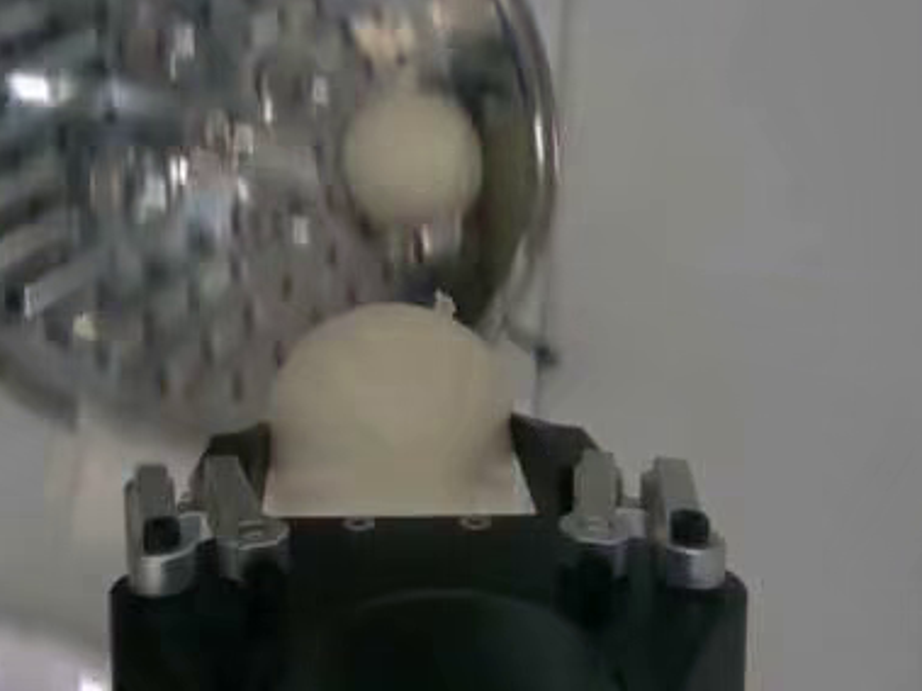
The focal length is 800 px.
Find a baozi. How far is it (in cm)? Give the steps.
Position in the image: (412, 154)
Edges: (412, 88), (412, 227)
Size in pixels = 227 - 88 = 139 px
Physical size ≈ 7.2 cm
Depth = focal length × physical size / size in pixels = 800 × 7.2 / 139 = 41.4 cm
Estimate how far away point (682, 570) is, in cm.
14.8
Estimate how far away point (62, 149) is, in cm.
35.6
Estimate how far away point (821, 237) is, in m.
0.66
